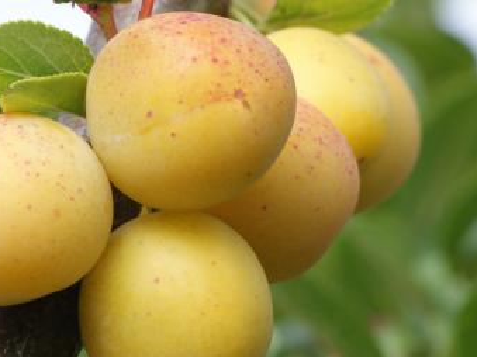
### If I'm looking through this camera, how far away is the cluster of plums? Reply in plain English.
Somewhere near 345 millimeters.

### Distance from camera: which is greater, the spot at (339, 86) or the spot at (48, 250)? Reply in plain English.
It would be the spot at (339, 86).

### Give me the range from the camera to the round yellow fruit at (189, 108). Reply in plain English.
Around 341 millimeters.

